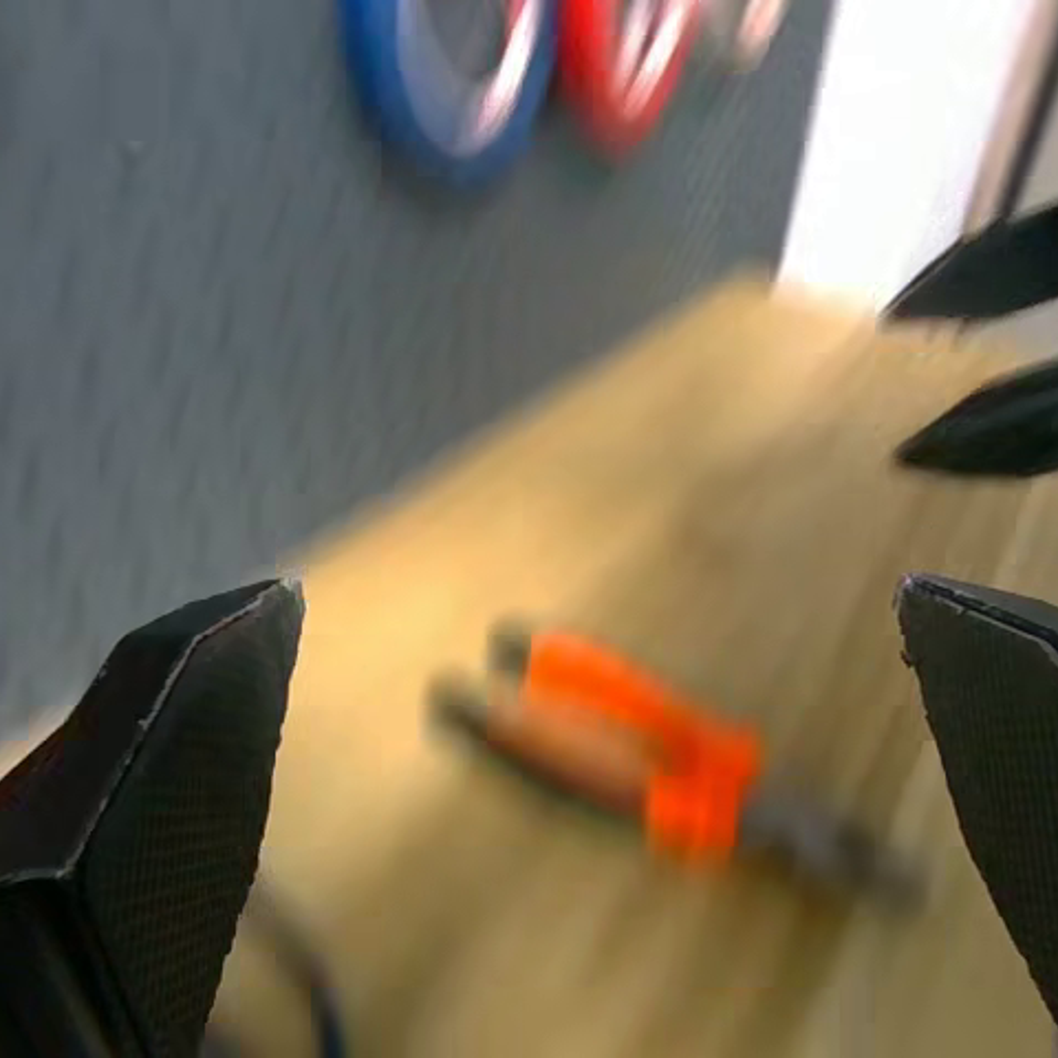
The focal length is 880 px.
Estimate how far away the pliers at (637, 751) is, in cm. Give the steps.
Real span ≈ 16.1 cm
Endpoints: (488, 667), (911, 907)
Span in pixels = √((911 − 488)² + (907 − 667)²) = 486 px
Distance from the camera = focal length × real span ÷ span in pixels = 880 × 16.1 ÷ 486 = 29.2 cm
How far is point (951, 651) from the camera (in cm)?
9.4
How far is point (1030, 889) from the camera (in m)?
0.077
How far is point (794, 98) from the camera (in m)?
0.668
